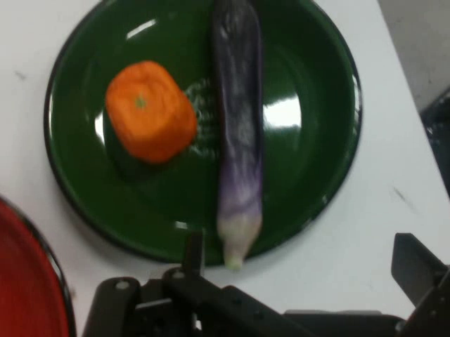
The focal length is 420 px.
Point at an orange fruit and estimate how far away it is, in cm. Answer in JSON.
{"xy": [149, 113], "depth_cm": 27.8}
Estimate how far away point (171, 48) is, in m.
0.339
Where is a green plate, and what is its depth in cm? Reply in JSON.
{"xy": [309, 70], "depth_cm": 32.7}
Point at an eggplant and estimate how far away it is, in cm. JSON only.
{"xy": [238, 126], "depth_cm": 28.7}
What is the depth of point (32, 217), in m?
0.313
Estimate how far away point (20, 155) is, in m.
0.324
